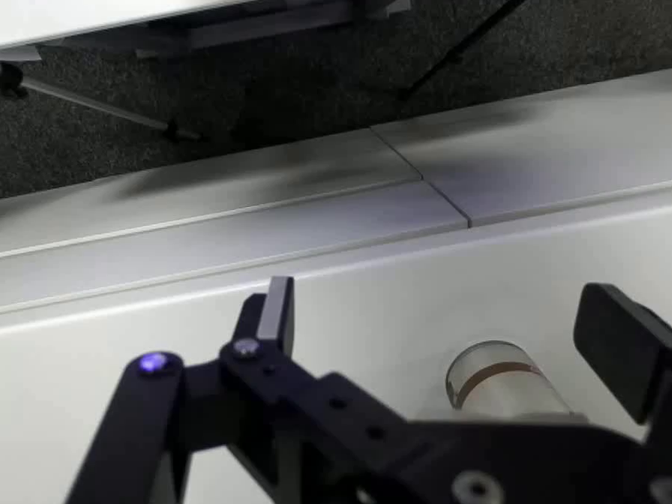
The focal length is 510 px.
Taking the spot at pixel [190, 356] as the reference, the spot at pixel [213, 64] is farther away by 75.8 cm.
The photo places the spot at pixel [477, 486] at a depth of 7.4 cm.
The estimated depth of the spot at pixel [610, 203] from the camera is 40.4 cm.
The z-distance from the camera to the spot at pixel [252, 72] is 116.6 cm.
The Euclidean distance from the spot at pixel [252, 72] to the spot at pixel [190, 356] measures 91.6 cm.
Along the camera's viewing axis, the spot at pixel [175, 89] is 116.8 cm out.
